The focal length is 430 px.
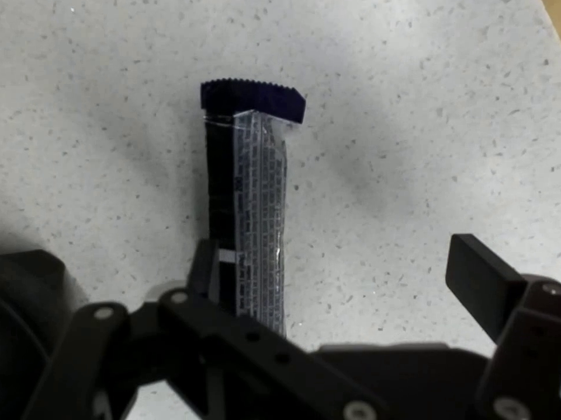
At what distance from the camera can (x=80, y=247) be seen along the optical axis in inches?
8.84

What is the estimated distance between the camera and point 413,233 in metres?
0.212

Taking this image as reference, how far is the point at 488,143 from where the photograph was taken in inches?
7.80

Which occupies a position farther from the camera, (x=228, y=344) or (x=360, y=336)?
(x=360, y=336)

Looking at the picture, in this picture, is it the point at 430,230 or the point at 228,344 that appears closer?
the point at 228,344

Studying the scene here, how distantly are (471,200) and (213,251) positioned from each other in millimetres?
130

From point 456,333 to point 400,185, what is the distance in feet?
0.277

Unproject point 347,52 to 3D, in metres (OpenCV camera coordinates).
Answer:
(0.029, -0.070, 0.190)

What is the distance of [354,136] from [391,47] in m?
0.041

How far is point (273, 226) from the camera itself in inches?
7.60

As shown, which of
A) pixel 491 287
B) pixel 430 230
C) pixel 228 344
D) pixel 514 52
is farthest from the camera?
pixel 430 230

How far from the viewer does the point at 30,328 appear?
0.548 ft

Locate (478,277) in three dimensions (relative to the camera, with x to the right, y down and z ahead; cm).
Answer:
(6.3, 2.2, 14.1)

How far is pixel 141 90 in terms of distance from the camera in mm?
200

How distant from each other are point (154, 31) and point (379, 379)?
0.574 ft

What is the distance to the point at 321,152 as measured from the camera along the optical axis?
20.3cm

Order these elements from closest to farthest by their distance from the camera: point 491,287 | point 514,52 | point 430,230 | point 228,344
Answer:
point 228,344 → point 491,287 → point 514,52 → point 430,230

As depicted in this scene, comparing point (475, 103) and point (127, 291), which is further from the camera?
point (127, 291)

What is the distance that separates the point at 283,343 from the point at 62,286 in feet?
0.595

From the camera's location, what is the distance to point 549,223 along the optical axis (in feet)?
0.678

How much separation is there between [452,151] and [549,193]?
4.8 cm

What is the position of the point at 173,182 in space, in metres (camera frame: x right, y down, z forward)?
(-0.054, -0.014, 0.212)

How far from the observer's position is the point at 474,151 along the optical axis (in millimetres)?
199
